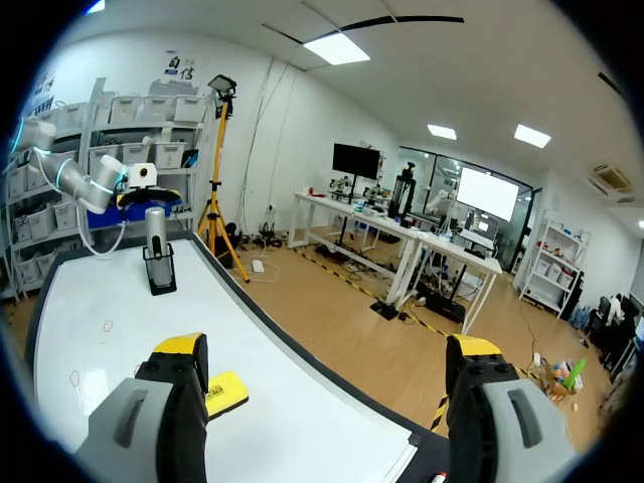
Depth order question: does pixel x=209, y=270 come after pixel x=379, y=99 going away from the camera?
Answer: No.
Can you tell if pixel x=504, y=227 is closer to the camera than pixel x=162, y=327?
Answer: No.
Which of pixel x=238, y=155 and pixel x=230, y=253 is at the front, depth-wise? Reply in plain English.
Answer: Pixel x=230, y=253 is nearer.
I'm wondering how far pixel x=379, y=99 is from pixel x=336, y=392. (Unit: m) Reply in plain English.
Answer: My estimate is 4.23 m.
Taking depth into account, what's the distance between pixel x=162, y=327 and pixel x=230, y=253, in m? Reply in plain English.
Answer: Close to 1.60 m.
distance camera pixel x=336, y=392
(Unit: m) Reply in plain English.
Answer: Roughly 0.28 m.
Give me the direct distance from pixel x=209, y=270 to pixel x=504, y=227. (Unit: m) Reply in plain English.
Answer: approx 6.03 m
